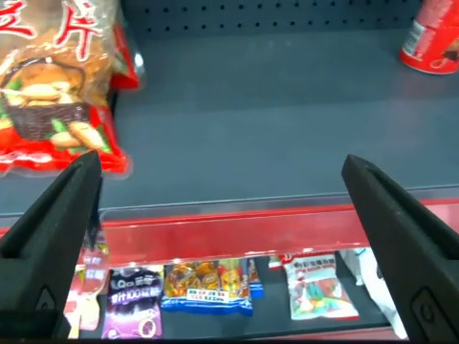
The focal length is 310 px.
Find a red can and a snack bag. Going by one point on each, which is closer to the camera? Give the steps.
Red can: pixel (452, 22), depth ≈ 31.7 cm
Snack bag: pixel (206, 285), depth ≈ 54.0 cm
Compare the depths: 31.7 < 54.0
Closer to the camera: red can
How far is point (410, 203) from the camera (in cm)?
9.4
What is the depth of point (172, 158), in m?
0.267
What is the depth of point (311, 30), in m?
0.425
